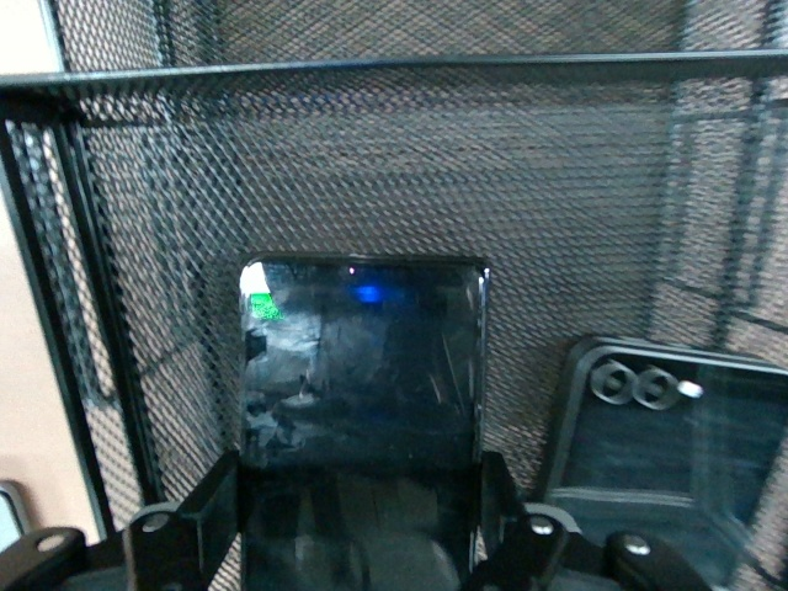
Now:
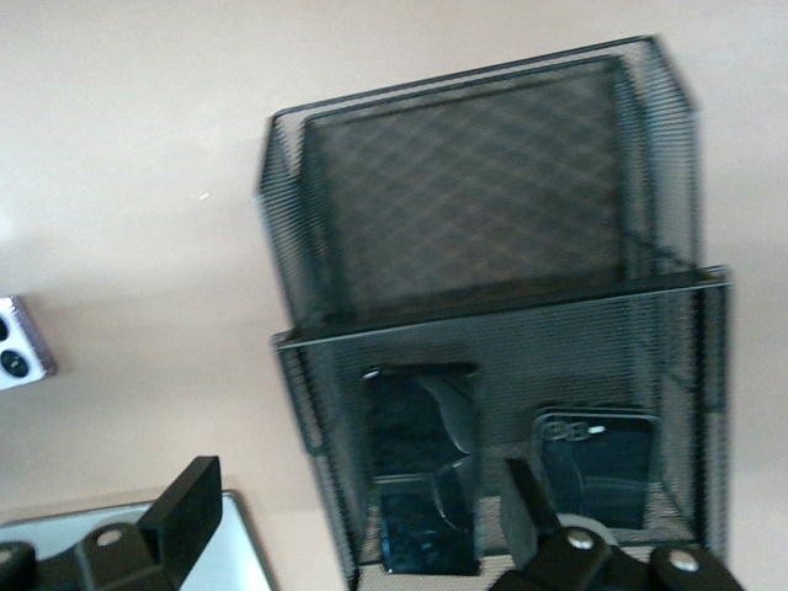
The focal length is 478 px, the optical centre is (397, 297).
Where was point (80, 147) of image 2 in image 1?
out of view
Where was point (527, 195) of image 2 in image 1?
[544, 32]
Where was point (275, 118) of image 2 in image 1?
out of view
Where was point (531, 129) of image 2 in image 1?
out of view
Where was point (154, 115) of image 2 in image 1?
out of view
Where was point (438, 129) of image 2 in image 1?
out of view
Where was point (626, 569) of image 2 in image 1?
on the gripper
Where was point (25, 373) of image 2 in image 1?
out of view
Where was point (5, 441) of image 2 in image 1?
out of view
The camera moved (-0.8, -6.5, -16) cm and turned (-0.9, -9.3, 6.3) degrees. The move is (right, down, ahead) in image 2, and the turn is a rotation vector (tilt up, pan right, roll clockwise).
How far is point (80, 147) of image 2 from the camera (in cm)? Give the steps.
In image 1: out of view, so can't triangulate
Depth ≈ 41.1 cm
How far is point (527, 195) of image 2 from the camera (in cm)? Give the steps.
In image 1: (544, 32)
Lens distortion: small
Without the rotation = (544, 32) rotated by (0.9, 9.3, -6.3) degrees = (602, -15)
Disparity in y = -15 - 195 = -210 px
Pixels from centre = -15 - 297 = -312 px
Depth = (focal length × move down - pixels from centre × move ahead) / disparity = (478 × (-6.5) - (-312) × (-16)) / (-210) = (-3107 - 4992) / (-210) = -8099 / (-210) = 38.6 cm
